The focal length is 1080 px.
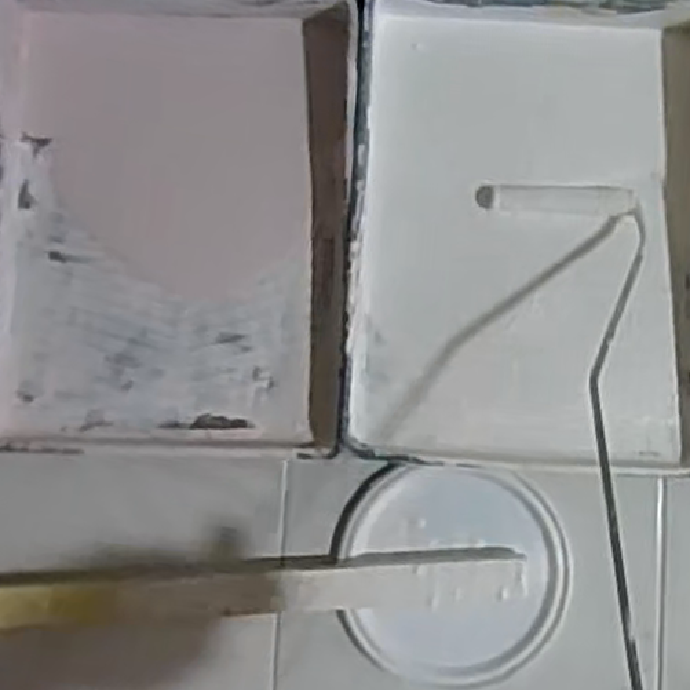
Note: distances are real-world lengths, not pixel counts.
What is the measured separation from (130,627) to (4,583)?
0.101m

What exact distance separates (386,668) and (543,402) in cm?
24.0

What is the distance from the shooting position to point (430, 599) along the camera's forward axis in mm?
834

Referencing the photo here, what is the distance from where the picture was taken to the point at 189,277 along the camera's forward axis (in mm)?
873

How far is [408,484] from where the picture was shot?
0.866m

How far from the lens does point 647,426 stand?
817 millimetres

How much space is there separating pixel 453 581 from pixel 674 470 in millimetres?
186

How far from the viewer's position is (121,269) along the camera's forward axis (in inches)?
34.53

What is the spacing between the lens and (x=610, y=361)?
0.828m

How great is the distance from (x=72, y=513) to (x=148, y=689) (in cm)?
15.7

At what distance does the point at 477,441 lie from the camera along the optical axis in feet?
2.734

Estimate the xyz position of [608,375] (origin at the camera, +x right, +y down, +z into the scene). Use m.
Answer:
(0.204, 0.023, 0.827)

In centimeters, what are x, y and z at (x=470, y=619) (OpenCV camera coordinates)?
(9.7, 20.6, 83.7)

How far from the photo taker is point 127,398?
875 mm

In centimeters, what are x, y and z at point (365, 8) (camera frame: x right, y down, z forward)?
(1.6, -25.7, 81.0)

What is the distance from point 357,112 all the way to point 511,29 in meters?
0.135

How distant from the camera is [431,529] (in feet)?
2.849

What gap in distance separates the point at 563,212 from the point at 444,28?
0.170m
